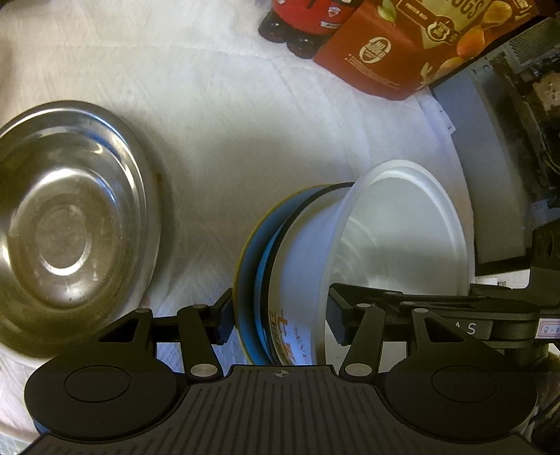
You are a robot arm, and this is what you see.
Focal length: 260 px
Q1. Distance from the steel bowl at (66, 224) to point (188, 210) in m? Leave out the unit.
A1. 0.105

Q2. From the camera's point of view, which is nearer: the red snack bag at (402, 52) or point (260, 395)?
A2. point (260, 395)

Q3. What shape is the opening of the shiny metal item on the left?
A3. Round

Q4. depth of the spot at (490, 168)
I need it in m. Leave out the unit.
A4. 0.302

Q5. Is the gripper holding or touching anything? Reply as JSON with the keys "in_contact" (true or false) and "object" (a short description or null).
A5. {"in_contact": true, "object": "white bowl with blue and yellow bands"}

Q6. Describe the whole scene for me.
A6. A black gripper with orange rings is at a pale surface, with a white, blue and yellow bowl tipped on its side between its jaws. A shiny metal bowl sits on the left, and an orange-red packet lies at the top beside a dark red item with black rounded parts. A dark grey mesh-like object is on the right.

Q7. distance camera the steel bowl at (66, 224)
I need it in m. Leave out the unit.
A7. 0.152

